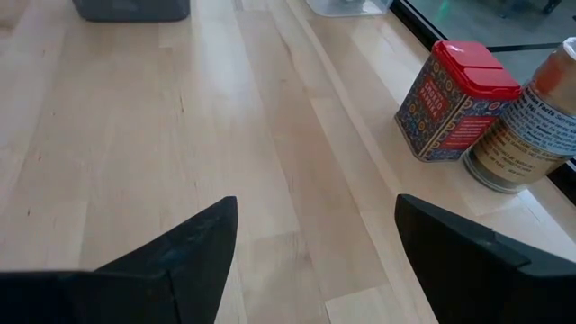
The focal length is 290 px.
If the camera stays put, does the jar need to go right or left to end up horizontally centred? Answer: left
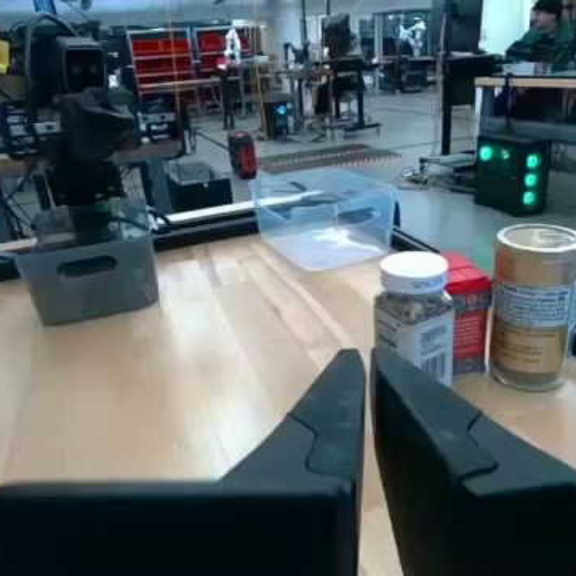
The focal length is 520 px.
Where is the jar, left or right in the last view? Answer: right
